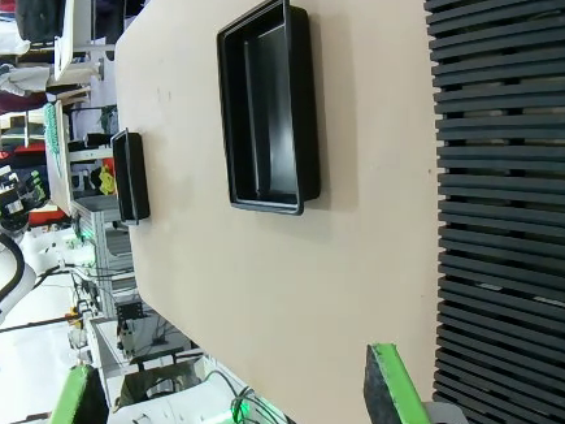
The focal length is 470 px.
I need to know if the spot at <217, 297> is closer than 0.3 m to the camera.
nope
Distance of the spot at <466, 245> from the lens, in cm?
about 26.0 cm
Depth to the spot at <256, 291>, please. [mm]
about 538 mm
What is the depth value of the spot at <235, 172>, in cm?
about 48.9 cm
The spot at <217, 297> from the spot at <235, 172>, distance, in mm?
about 226 mm
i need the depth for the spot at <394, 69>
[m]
about 0.318 m
